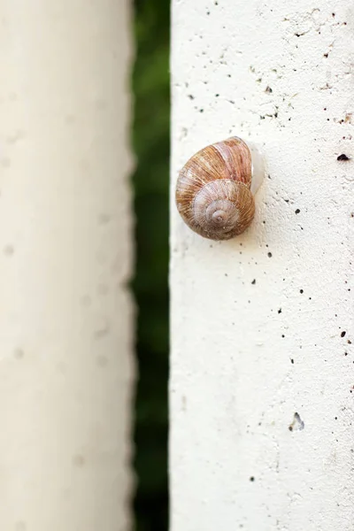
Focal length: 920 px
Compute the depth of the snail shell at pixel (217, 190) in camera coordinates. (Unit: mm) 309 mm
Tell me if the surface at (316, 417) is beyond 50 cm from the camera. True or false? False
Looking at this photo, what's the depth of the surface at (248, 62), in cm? 33 cm
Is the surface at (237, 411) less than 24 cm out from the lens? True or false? False
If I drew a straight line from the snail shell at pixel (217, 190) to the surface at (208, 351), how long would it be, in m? 0.07 m
